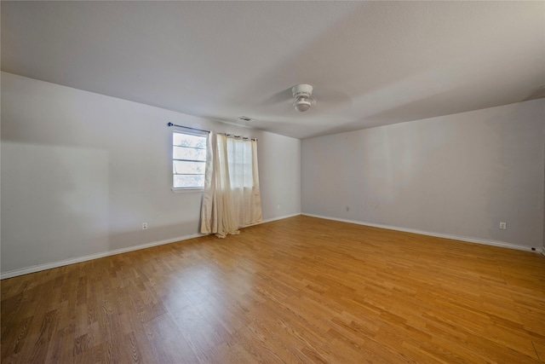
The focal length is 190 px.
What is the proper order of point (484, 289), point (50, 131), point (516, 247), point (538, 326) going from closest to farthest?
1. point (538, 326)
2. point (484, 289)
3. point (50, 131)
4. point (516, 247)

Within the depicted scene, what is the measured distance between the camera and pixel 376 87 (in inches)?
94.7

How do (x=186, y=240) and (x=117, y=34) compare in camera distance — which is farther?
(x=186, y=240)

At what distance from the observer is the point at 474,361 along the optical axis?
117 cm

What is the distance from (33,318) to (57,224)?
4.40 feet

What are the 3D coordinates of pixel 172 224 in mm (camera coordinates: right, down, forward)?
(-1817, 773, 3377)

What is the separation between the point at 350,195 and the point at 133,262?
4624 mm

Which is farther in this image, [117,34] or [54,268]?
[54,268]

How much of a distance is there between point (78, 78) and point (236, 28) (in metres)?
2.17

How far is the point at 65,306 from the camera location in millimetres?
1677

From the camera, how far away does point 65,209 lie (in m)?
2.46

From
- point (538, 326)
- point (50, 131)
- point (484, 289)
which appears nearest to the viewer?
point (538, 326)

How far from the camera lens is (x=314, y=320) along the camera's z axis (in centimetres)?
151

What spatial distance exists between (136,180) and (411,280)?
13.2 feet

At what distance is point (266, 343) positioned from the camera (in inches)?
51.1

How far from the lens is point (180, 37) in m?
1.55

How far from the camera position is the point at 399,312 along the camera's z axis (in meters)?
1.60

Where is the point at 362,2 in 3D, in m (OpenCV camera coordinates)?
(0.60, -1.19, 1.24)

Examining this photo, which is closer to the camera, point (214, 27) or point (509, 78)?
point (214, 27)

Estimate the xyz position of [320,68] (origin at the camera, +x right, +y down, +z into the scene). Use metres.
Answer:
(0.51, -1.20, 1.97)

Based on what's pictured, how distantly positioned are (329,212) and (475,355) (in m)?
4.07

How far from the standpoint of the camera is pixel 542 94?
104 inches

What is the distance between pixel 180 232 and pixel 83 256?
1278 mm
